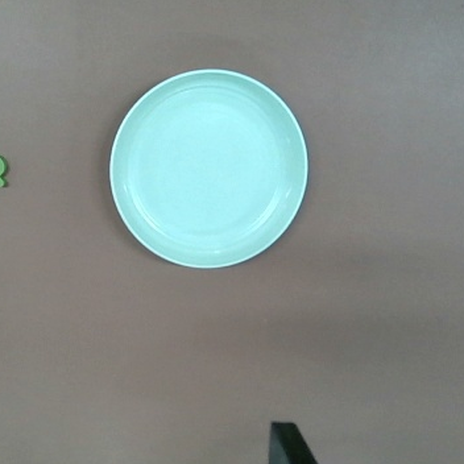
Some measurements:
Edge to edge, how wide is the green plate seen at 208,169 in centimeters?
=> 20.0 cm
